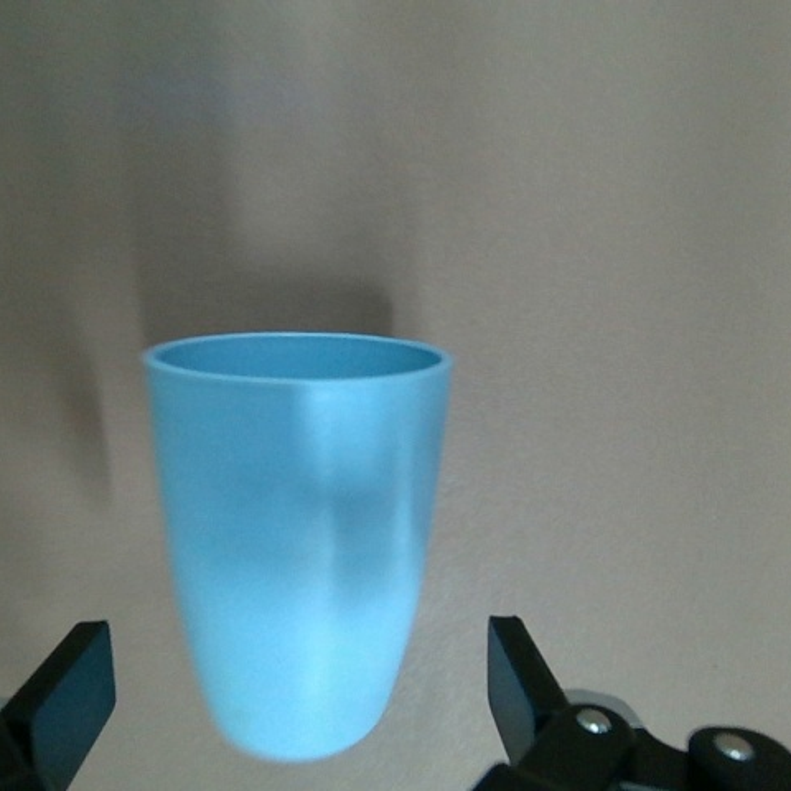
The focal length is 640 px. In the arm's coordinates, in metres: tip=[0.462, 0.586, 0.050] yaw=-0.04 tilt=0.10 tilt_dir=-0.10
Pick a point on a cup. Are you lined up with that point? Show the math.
Cup: pixel (297, 440)
Where the gripper would land: (301, 630)
Error right in the picture ≈ -0.001 m
Error up in the picture ≈ 0.053 m
Picture right, in the arm's axes = (cos(yaw), sin(yaw)) = (cos(-0.04), sin(-0.04)) = (0.999, -0.040)
Picture up, in the arm's axes = (-sin(yaw), cos(yaw)) = (0.040, 0.999)
Move = error right × picture right + error up × picture up = -0.001 × (0.999, -0.040) + 0.053 × (0.040, 0.999) = (0.001, 0.053) m
New position = tip + move = (0.462, 0.586) + (0.001, 0.053) = (0.463, 0.639) m
Length of the move = √(0.001² + 0.053²) = 0.053 m
Lined up (within 0.02 m)? 0.053 ≥ 0.02, so no
